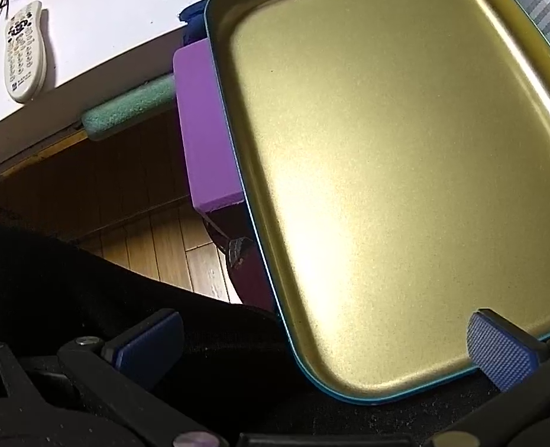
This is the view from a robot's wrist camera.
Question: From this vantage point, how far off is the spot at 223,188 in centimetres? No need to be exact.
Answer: 27 centimetres

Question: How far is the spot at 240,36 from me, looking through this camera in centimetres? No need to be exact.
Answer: 30 centimetres

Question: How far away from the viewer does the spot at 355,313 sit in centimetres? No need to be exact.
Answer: 22 centimetres

